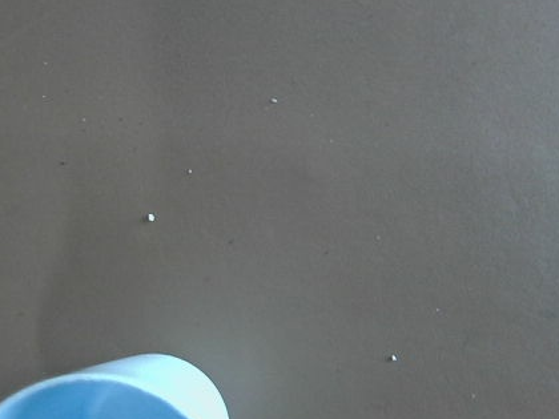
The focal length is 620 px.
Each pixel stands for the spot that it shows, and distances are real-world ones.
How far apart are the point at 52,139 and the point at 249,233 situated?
0.281 ft

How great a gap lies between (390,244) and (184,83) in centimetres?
10.1

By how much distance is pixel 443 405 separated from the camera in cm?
23.3

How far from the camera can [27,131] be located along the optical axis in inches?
9.34

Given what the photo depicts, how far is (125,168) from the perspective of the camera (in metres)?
0.237

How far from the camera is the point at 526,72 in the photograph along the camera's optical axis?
9.42 inches

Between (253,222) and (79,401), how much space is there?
0.304 ft

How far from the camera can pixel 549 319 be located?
23.5 centimetres

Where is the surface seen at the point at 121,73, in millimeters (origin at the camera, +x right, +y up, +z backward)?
(-62, 53, -238)

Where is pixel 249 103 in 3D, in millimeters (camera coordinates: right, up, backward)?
(-12, 41, -238)

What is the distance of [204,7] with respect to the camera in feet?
0.787

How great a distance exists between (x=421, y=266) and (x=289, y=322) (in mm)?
54

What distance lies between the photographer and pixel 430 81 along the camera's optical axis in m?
0.239

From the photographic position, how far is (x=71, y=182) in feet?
0.775

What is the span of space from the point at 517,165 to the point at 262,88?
0.100 m

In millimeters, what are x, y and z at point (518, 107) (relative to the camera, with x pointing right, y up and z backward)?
(90, 39, -238)

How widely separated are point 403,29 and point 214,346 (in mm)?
141

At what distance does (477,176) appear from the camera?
0.778 feet
